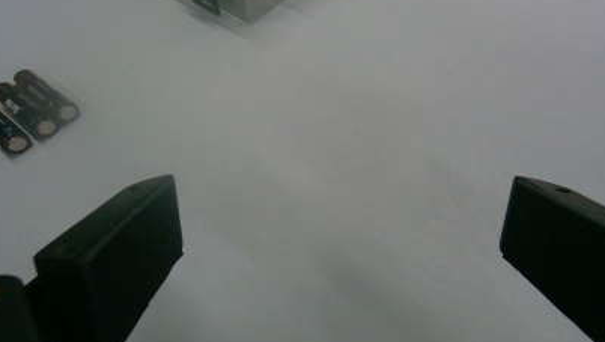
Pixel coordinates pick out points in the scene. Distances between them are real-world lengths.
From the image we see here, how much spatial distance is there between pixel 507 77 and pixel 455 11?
70 mm

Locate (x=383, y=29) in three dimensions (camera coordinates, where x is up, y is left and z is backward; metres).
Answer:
(0.103, -0.059, -0.237)

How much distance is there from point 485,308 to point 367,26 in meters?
0.195

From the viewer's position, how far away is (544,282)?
7.9 centimetres

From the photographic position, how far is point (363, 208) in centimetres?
17.2

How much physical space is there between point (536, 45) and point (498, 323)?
189mm

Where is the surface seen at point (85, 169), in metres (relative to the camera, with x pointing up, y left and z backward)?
(0.001, 0.127, -0.192)

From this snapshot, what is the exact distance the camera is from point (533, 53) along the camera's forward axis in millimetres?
219

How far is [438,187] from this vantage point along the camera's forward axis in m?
0.176

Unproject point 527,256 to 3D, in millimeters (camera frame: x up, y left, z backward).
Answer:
(-22, -58, -83)

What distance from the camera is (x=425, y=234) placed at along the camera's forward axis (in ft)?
0.538

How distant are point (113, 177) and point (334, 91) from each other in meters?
0.142

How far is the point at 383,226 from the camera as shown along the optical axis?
16.7 centimetres

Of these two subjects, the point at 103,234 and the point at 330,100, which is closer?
the point at 103,234

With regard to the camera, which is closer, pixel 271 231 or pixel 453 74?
pixel 271 231

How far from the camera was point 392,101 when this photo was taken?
205 millimetres

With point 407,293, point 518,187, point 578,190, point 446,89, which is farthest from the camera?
point 446,89

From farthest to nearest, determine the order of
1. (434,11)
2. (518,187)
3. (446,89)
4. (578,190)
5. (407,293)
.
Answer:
(434,11) > (446,89) > (578,190) > (407,293) > (518,187)

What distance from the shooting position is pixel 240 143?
0.640 ft

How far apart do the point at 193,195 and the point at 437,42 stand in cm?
19.2

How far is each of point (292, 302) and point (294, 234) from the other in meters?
0.033

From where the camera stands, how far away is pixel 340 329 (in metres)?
0.146

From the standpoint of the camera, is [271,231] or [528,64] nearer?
[271,231]
